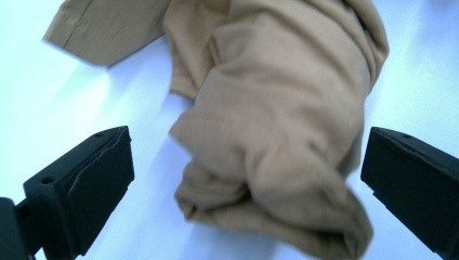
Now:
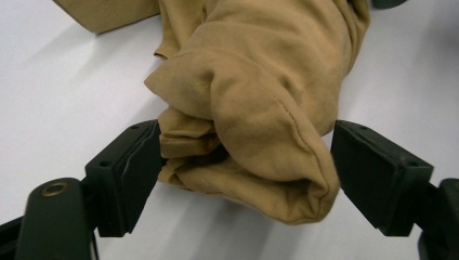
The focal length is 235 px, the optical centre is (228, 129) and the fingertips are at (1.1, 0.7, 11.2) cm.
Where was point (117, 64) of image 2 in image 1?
[133, 98]
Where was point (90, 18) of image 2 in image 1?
[100, 57]
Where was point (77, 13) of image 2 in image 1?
[87, 56]
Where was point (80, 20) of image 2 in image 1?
[91, 60]
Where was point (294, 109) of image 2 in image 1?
[324, 171]
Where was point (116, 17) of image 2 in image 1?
[123, 49]
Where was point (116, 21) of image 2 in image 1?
[124, 52]
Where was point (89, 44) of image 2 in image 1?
[101, 78]
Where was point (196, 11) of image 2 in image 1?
[203, 36]
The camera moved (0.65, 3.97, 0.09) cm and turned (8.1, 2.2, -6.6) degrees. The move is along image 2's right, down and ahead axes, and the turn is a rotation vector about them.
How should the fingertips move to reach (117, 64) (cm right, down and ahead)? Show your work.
In image 1: (133, 98)
Lens distortion: small
With the camera's turn undone = (133, 98) rotated by (-8.1, -2.2, 6.6) degrees = (126, 120)
Shift in y = 120 - 64 = 56 px
Pixels from centre = 120 - 129 = -9 px
Depth = (focal length * move down - pixels from centre * move ahead) / shift = (235 * 3.97 - (-9) * 0.09) / 56 = (932.95 - (-0.81)) / 56 = 933.76 / 56 = 16.7 cm
Right of the camera = (x - centre x) * depth / focal length = (117 - 228) * 16.7 / 235 = -7.9 cm
Down from the camera = (y - centre y) * depth / focal length = (64 - 129) * 16.7 / 235 = -4.6 cm
From the fingertips = (right, down, depth) - fingertips = (-7.9, -4.6, 16.7) - (1.1, 0.7, 11.2) = (-9.0, -5.3, 5.5) cm
If I closed now, would that point be between the fingertips? no
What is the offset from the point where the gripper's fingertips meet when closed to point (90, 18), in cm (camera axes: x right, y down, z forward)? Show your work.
In image 1: (100, 57)
Lens distortion: small
With the camera's turn undone = (100, 57) rotated by (-8.1, -2.2, 6.6) degrees = (100, 77)
Shift in y = 77 - 18 = 59 px
Pixels from centre = 77 - 129 = -52 px
Depth = (focal length * move down - pixels from centre * move ahead) / shift = (235 * 3.97 - (-52) * 0.09) / 59 = (932.95 - (-4.68)) / 59 = 937.63 / 59 = 15.9 cm
Right of the camera = (x - centre x) * depth / focal length = (90 - 228) * 15.9 / 235 = -9.3 cm
Down from the camera = (y - centre y) * depth / focal length = (18 - 129) * 15.9 / 235 = -7.5 cm
From the fingertips = (right, down, depth) - fingertips = (-9.3, -7.5, 15.9) - (1.1, 0.7, 11.2) = (-10.4, -8.2, 4.7) cm
If I closed now, would that point be between the fingertips? no
